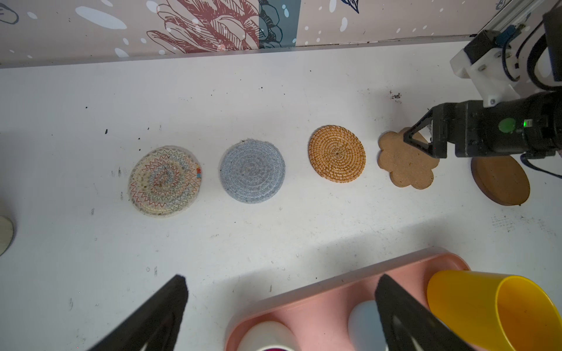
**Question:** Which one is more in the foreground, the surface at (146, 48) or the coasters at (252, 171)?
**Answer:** coasters at (252, 171)

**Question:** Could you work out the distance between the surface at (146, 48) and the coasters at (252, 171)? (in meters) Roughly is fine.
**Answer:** 0.34

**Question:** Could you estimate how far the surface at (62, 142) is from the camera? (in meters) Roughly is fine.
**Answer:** 0.31

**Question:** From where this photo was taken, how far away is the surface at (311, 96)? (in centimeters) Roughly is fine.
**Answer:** 40

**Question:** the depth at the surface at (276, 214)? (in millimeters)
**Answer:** 314

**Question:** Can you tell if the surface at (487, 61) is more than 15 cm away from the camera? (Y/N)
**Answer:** Y.

